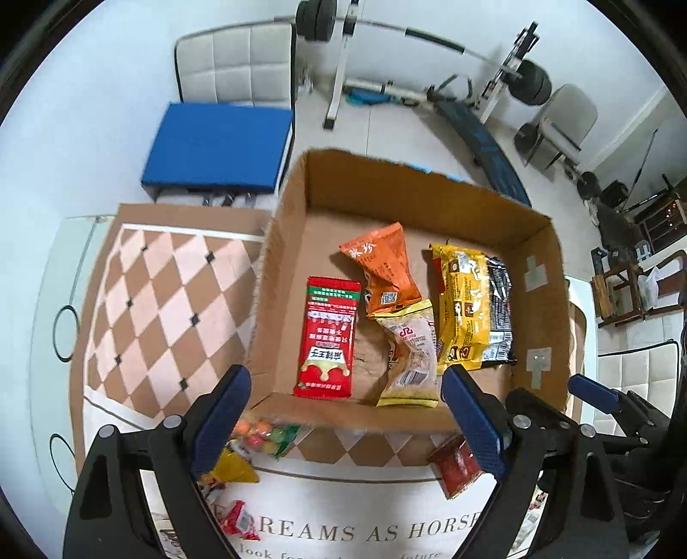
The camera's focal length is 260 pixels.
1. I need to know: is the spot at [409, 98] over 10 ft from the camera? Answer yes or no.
No
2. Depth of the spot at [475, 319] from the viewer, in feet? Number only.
0.9
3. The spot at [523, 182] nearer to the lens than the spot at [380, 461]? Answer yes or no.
No
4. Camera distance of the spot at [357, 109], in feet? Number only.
5.0
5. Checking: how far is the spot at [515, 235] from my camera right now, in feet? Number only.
1.0
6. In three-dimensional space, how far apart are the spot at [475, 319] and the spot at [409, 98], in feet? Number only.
6.5
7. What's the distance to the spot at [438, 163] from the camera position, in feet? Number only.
4.8
